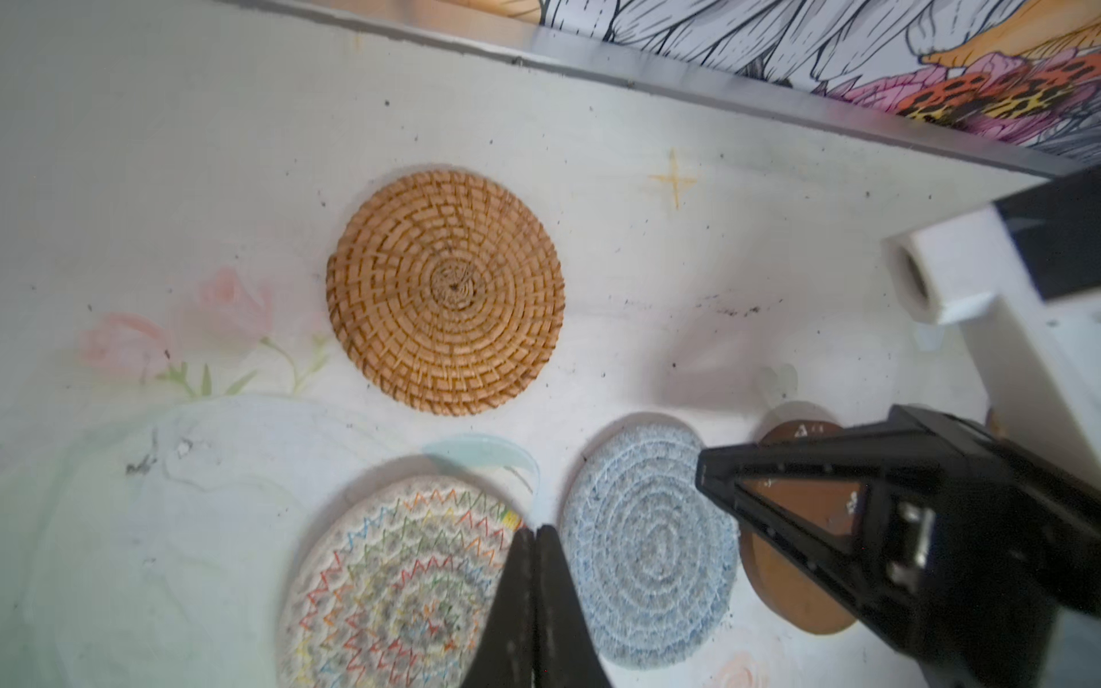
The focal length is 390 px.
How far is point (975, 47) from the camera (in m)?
0.27
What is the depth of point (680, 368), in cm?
21.9
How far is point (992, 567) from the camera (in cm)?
11.7
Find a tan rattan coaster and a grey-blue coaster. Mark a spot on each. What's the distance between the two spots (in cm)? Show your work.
Tan rattan coaster: at (445, 288), depth ≈ 17.9 cm
Grey-blue coaster: at (648, 540), depth ≈ 19.3 cm
Offset in the image plane ≈ 15.2 cm
Depth offset = 19.3 - 17.9 = 1.4 cm
Straight-line distance = sqrt(offset in the image plane^2 + depth offset^2) = sqrt(15.2^2 + 1.4^2) = 15.3 cm
